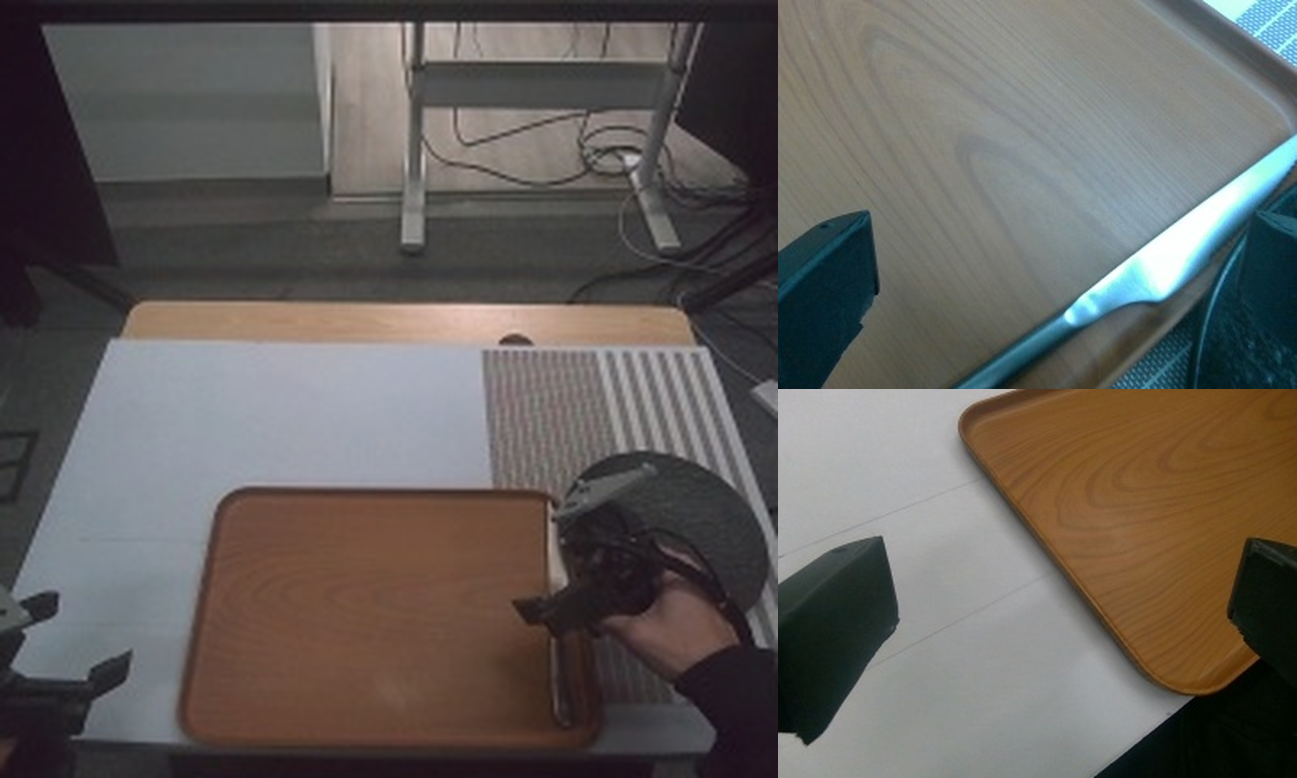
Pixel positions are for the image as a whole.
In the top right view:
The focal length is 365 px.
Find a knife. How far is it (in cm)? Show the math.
Location: (1168, 260)
Opposite edges: (1126, 260), (1156, 300)
Apparent span = √((1156 − 1126)² + (300 − 260)²) = 50 px
True span ≈ 1.9 cm
Depth = focal length × true span ÷ apparent span = 365 × 1.9 ÷ 50 = 13.9 cm
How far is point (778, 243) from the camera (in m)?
0.170
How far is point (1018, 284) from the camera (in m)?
0.152
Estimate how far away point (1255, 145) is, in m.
0.156
